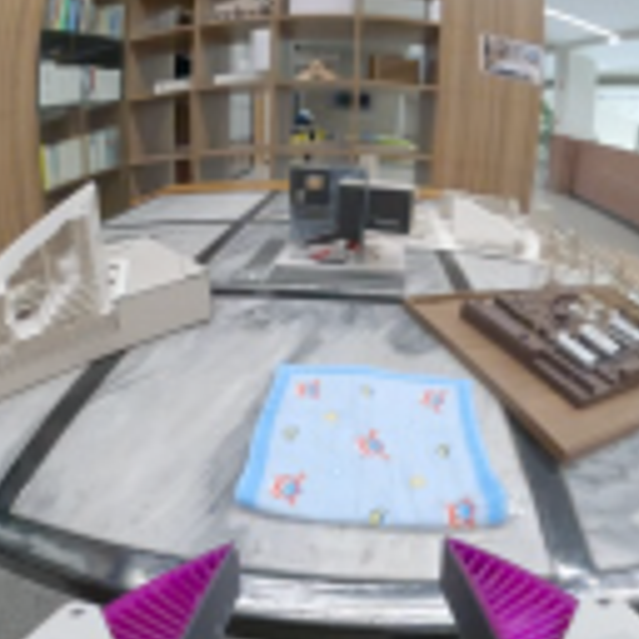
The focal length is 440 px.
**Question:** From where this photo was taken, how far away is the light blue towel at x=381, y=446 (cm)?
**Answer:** 45.0

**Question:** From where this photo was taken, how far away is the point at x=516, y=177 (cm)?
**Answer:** 268.3

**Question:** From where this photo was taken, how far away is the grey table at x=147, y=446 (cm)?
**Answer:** 44.7

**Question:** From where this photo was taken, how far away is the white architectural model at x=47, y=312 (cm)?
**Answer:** 56.5

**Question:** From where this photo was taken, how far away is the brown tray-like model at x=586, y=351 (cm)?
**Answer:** 57.0

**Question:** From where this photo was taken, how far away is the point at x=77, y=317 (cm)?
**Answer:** 57.5

